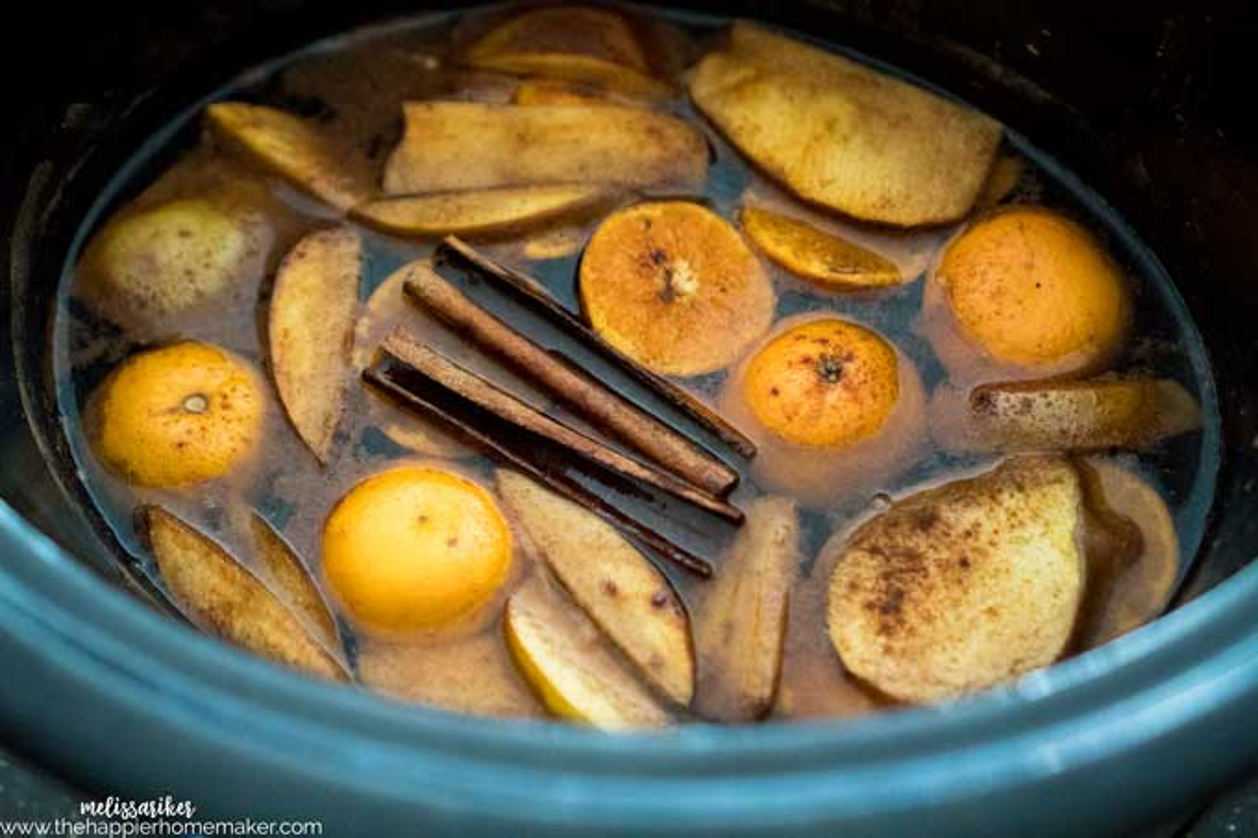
- Estimate the distance from the camera to the floating fruit slice at (541, 147). [cm]
- Roughly 48.9 cm.
- For this image, determine the depth of the cinnamon stick at (541, 420). [cm]
- I'd estimate 44.5 cm.
- For this image, is pixel (426, 689) less than 80 cm away from the camera? Return a boolean.
- True
- What's the distance from my viewpoint to pixel (243, 132)? [cm]
- About 49.4 cm.
- Estimate the camera's range to pixel (450, 622). [cm]
- Close to 42.2 cm.
- What's the range from the camera to pixel (463, 541)? [cm]
- Maybe 42.3 cm.
